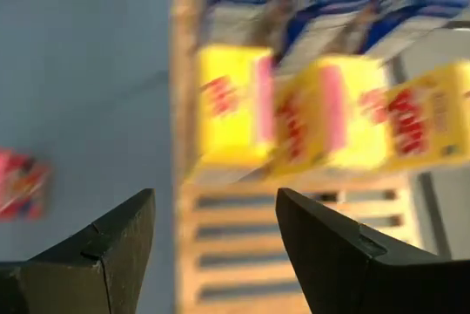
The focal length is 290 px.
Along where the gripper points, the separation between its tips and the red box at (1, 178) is 0.179m.
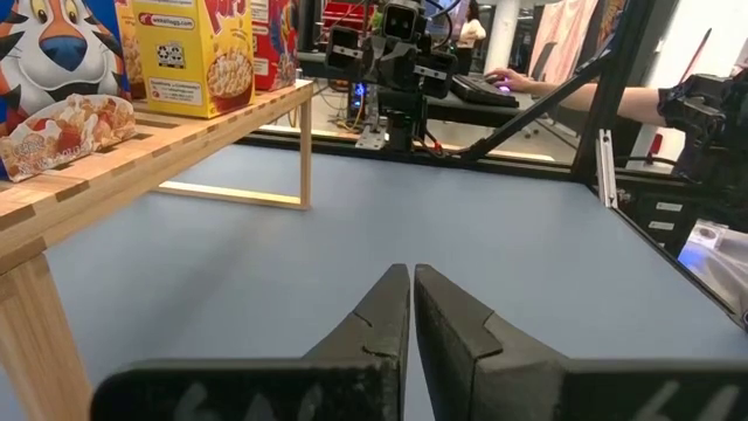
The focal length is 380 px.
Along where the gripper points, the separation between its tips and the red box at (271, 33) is 0.286m.
